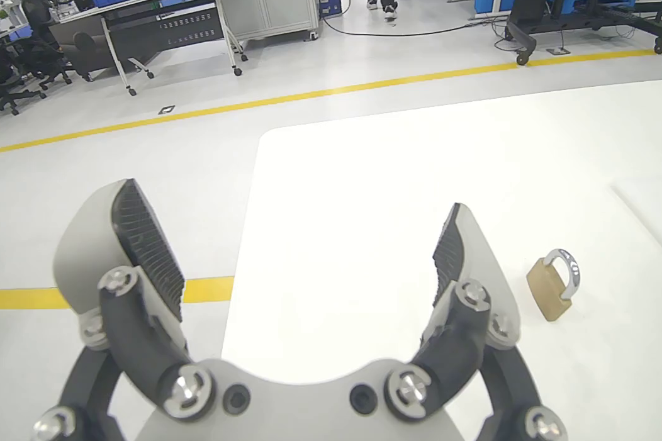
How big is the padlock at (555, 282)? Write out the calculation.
True size ≈ 4.2 cm
Opposite edges: (540, 259), (571, 305)
Size in pixels = √((571 - 540)² + (305 - 259)²) = 55 px
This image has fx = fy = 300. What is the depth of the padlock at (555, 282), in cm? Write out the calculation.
Distance from the camera = focal length × true size / size in pixels = 300 × 4.2 / 55 = 22.9 cm
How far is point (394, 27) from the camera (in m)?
2.914
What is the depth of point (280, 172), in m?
0.443
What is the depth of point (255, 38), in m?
3.144
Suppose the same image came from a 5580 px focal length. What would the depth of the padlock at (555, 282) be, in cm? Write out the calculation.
Distance from the camera = focal length × true size / size in pixels = 5580 × 4.2 / 55 = 426.1 cm
